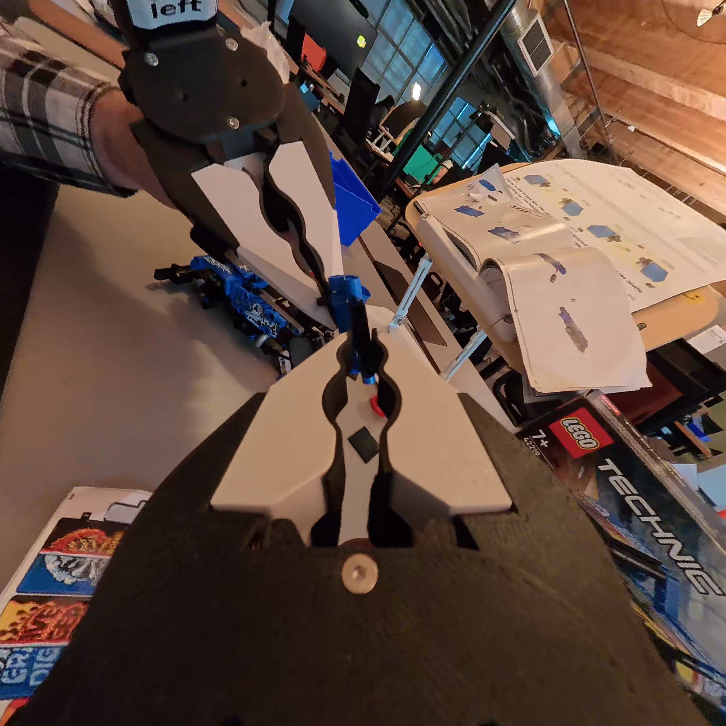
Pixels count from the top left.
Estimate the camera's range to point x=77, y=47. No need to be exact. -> around 0.49 m
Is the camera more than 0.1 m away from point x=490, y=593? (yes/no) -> no
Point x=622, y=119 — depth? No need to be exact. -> around 4.87 m
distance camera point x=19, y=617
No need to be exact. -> around 0.13 m
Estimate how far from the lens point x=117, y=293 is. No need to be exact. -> around 0.26 m
